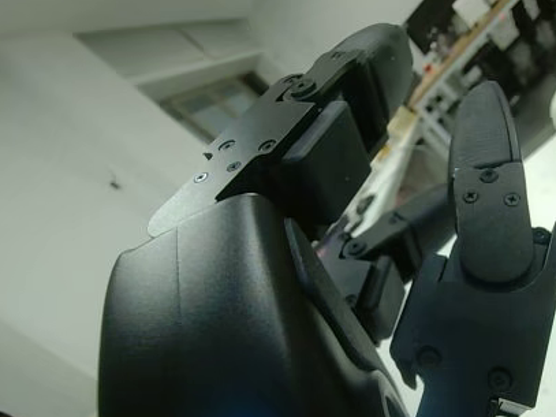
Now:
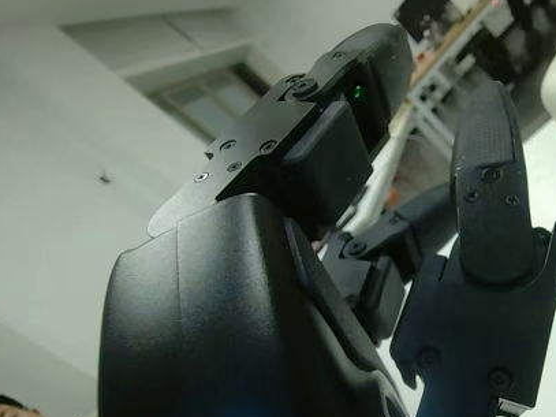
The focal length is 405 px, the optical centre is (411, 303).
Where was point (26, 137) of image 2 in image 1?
[37, 141]
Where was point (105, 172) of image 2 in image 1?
[115, 178]
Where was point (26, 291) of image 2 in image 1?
[33, 294]
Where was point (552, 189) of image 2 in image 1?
out of view
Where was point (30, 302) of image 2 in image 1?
[37, 305]
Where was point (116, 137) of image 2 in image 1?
[126, 143]
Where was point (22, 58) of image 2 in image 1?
[35, 64]
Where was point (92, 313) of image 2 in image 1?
[97, 317]
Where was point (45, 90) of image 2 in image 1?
[57, 96]
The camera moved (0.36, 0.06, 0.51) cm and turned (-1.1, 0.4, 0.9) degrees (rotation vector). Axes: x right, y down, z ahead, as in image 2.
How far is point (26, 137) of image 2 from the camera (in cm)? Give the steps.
In image 1: (37, 141)
Lens distortion: too large to triangulate
Depth by eye: about 200.3 cm
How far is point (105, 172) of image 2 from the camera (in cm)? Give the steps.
In image 1: (115, 178)
Lens distortion: small
Corrected for the turn = (115, 178) rotated by (1.1, -0.4, -0.9) degrees = (107, 174)
Shift in x = 107 - 105 = 2 px, too small to triangulate
Depth by eye: about 224.3 cm
